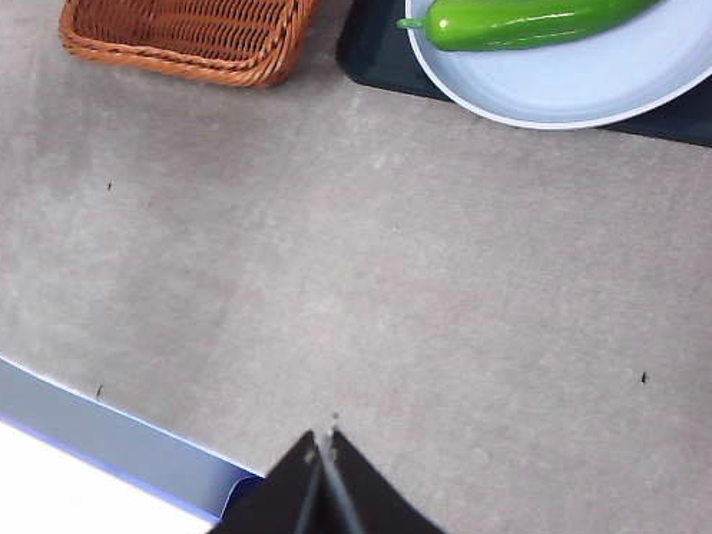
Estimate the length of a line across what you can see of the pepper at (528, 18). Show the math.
Physical size ≈ 13.7 cm
Endpoints: (399, 26), (643, 11)
Size in the image = √((643 − 399)² + (26 − 11)²) = 244 px
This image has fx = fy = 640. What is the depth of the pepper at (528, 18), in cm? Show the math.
Distance = focal length × physical size / size in the image = 640 × 13.7 / 244 = 35.9 cm
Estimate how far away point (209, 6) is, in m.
0.485
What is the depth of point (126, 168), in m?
0.492
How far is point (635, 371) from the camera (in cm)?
33.8
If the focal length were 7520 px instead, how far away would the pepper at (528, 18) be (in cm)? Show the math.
Distance = focal length × physical size / size in the image = 7520 × 13.7 / 244 = 422.2 cm
